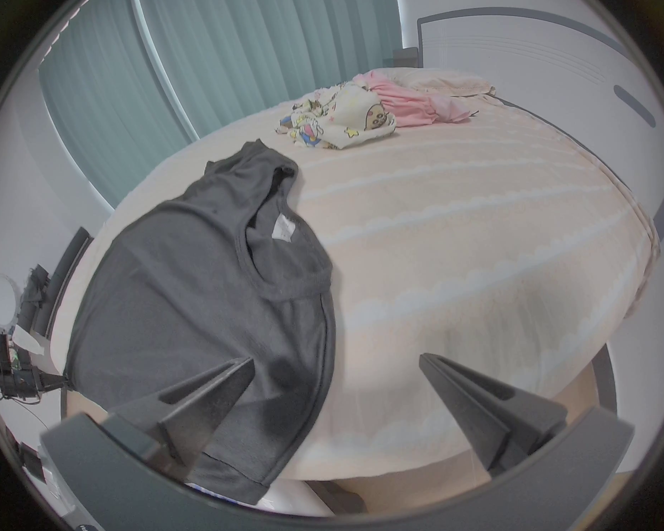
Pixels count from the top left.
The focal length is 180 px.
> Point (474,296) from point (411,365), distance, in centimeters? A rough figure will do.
7 cm.
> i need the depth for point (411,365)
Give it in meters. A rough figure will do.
0.10 m.
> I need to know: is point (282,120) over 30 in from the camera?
No.
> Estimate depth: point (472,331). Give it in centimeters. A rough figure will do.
10 cm.
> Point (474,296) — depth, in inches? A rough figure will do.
4 in.
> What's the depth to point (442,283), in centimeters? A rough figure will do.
12 cm.
